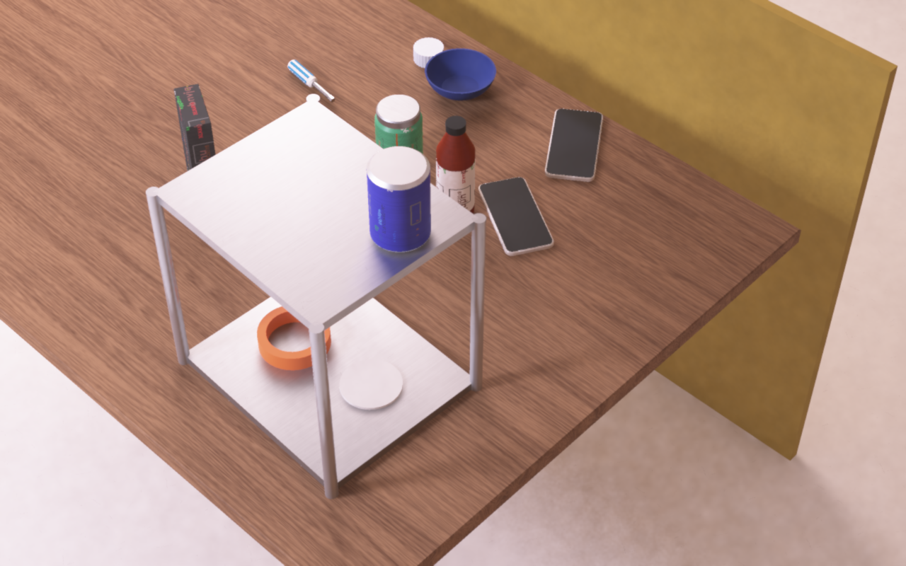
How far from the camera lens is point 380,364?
2162 mm

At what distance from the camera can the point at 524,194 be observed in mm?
2409

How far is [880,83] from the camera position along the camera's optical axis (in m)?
2.302

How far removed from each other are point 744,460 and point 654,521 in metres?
0.227

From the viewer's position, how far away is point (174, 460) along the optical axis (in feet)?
6.805

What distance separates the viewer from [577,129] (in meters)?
2.512

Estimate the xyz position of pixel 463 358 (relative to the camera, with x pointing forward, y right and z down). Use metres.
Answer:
(2.193, 0.014, 0.105)

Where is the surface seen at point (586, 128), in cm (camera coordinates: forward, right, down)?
(251.4, 21.2, -24.6)

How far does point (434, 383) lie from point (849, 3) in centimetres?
220.6

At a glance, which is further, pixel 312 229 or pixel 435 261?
pixel 435 261

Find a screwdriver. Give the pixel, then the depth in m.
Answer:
(308, 78), 2.585 m

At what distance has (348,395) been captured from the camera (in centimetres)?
212.5

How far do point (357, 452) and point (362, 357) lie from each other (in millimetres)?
163

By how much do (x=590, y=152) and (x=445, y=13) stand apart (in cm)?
61.0

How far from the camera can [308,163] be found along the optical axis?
1994 mm

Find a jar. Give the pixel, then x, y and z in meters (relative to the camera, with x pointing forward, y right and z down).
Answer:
[399,123], at (2.366, -0.080, -0.239)

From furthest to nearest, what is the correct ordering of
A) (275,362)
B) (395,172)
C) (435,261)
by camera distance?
(435,261)
(275,362)
(395,172)

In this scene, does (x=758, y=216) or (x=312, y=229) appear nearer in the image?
(x=312, y=229)

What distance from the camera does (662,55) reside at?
2597mm
